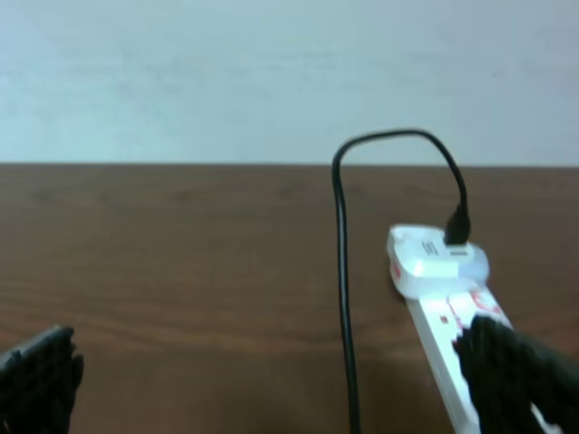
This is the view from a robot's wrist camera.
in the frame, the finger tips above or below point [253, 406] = above
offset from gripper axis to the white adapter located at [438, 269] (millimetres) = right 137; down 89
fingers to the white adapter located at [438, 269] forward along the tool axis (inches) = 7
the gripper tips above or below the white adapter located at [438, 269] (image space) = below
